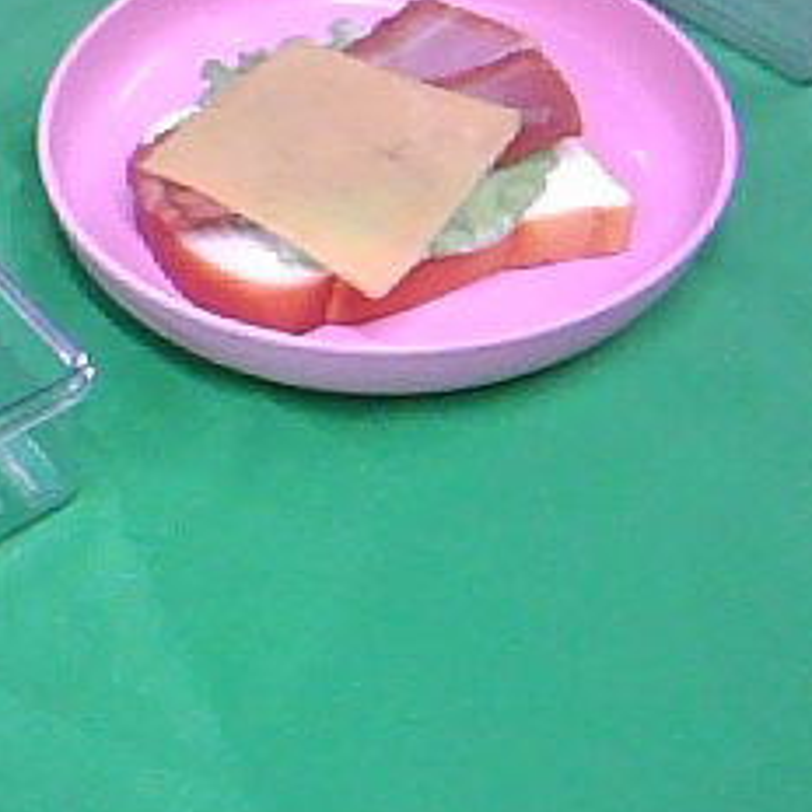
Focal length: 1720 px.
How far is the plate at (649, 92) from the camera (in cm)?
51.2
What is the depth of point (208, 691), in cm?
43.1
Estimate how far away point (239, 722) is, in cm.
42.5
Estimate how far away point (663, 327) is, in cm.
50.9
